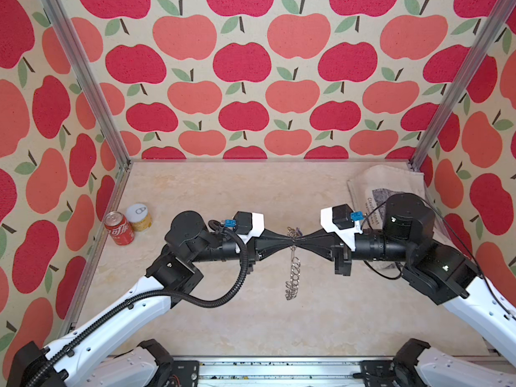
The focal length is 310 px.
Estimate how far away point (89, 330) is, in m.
0.447
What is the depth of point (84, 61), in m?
0.957
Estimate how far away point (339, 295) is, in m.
0.890
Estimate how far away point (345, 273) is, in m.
0.547
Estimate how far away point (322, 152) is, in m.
1.249
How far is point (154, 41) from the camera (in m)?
0.927
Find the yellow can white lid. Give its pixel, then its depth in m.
(138, 214), 1.012 m
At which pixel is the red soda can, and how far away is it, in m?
(121, 230), 0.931 m
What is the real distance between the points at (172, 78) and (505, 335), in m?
1.032
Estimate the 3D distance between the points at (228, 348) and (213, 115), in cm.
76.9
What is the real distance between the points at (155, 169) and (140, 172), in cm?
5.8
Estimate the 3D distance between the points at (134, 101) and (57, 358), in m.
0.872
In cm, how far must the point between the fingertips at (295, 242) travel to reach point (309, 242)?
3.5
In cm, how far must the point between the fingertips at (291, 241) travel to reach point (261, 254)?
6.4
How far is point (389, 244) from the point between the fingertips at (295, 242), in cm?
16.5
